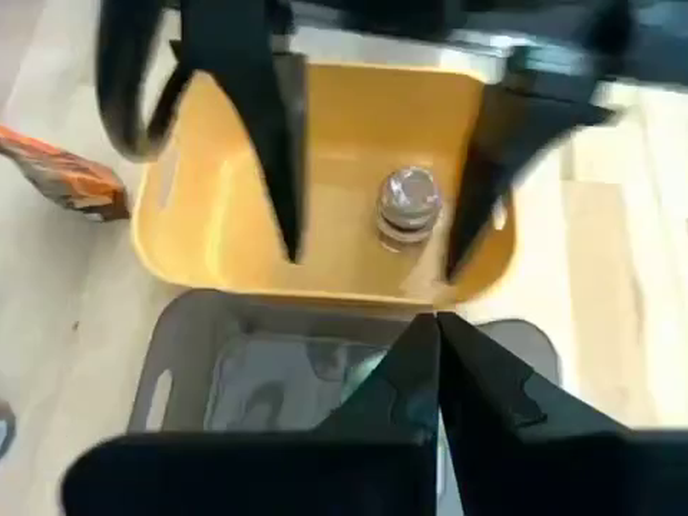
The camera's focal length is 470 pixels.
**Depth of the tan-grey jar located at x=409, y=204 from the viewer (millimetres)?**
roughly 279 millimetres

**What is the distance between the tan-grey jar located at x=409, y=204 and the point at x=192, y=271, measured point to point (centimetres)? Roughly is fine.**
roughly 14 centimetres

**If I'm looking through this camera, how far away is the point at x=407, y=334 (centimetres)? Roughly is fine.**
roughly 9 centimetres

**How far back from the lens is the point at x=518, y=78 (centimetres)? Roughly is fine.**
roughly 14 centimetres

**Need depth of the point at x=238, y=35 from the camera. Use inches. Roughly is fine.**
roughly 5 inches

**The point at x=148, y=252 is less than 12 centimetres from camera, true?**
no

